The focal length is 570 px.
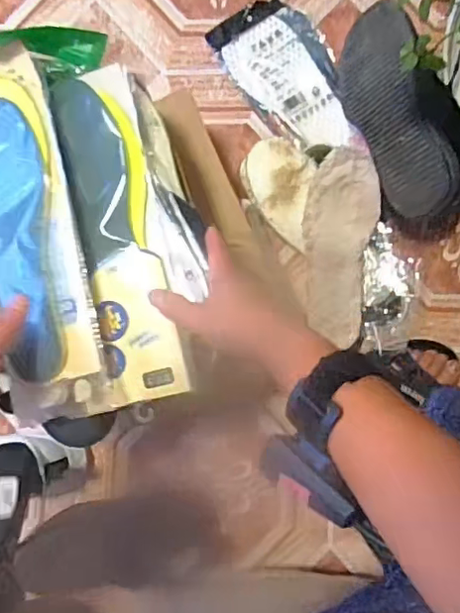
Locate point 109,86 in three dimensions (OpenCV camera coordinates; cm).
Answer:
(-10.1, -18.5, 47.8)

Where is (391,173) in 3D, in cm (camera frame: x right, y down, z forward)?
(18.7, -15.4, 67.3)

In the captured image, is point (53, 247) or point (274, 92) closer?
point (53, 247)

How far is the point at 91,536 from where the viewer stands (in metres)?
0.750

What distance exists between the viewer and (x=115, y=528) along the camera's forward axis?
0.754 metres

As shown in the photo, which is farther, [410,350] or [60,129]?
[410,350]

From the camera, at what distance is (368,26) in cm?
68.0

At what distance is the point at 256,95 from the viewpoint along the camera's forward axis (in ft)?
2.383

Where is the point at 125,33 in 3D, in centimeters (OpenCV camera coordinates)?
(-13.6, -35.6, 74.1)

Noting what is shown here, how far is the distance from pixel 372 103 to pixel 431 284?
241mm

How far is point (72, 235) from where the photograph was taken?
463mm

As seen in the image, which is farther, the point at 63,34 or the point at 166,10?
the point at 166,10

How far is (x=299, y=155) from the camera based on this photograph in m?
0.704

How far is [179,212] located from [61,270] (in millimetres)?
110

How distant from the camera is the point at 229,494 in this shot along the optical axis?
74.3cm

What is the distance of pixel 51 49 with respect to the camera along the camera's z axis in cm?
48.0

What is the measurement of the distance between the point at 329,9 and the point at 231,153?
0.223 m

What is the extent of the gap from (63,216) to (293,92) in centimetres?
38.5

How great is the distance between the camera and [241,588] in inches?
28.97

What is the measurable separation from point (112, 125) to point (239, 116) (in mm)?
306

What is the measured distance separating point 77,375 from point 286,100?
452 mm
